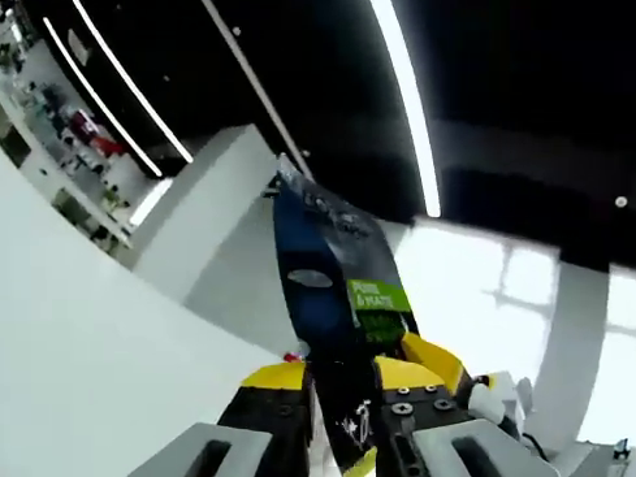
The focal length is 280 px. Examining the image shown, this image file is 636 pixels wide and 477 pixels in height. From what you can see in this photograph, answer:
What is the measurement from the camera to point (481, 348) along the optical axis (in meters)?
1.920

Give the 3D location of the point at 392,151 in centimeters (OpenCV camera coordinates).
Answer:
(69.9, -83.0, 247.0)

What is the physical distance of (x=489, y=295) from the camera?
84.89 inches

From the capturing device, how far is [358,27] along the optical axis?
5.284 feet

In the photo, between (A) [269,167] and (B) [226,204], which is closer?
(B) [226,204]

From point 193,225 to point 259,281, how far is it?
3.530ft

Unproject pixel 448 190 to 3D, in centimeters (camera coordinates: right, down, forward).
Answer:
(126.6, -46.9, 245.6)

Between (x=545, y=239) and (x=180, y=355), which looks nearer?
(x=180, y=355)

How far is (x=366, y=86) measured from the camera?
202.8cm

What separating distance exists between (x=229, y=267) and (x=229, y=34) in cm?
281.8

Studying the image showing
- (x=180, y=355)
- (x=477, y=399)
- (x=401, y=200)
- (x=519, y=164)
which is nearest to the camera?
(x=477, y=399)

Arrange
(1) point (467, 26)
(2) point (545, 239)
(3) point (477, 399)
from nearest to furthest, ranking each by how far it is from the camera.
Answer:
(3) point (477, 399) → (1) point (467, 26) → (2) point (545, 239)

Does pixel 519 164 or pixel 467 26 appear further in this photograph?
pixel 519 164

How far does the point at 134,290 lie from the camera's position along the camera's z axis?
0.616 m

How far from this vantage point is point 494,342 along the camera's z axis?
189.8 centimetres

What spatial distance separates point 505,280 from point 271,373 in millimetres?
2763

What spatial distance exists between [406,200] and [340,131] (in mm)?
1056

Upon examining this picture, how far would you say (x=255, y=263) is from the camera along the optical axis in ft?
11.315

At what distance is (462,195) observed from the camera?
239.7cm

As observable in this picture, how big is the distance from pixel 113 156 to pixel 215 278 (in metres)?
3.046

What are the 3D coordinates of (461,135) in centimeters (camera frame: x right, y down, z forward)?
(114.6, -83.2, 190.3)

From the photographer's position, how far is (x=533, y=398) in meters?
1.438

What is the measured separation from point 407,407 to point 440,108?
7.323ft
